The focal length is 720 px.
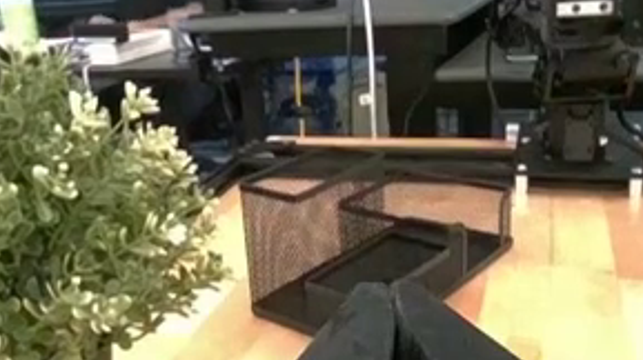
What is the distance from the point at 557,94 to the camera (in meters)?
0.707

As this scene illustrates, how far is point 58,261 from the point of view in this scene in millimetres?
286

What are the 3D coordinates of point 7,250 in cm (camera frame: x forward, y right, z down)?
(27.5, -12.2, 2.7)

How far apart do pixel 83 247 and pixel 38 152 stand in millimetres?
44

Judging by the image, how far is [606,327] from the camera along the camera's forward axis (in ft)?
1.549

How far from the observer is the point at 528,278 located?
54.6cm

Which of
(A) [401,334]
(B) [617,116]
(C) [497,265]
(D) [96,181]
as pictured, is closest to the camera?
(A) [401,334]

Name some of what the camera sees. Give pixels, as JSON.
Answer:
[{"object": "mesh organizer", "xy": [379, 236]}]

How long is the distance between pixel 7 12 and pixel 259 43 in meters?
1.471

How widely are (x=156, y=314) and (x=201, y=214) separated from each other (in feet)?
0.172

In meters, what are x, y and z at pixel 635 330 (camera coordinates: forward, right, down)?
(0.467, 0.202, 0.097)

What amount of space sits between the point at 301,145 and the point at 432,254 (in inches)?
15.54

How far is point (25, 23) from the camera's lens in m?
2.286

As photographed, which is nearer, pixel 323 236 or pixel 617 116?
pixel 323 236

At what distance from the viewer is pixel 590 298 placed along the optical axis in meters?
0.510

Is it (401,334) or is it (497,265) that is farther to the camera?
(497,265)

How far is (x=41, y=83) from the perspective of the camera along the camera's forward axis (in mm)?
297

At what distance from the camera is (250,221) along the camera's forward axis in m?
0.485
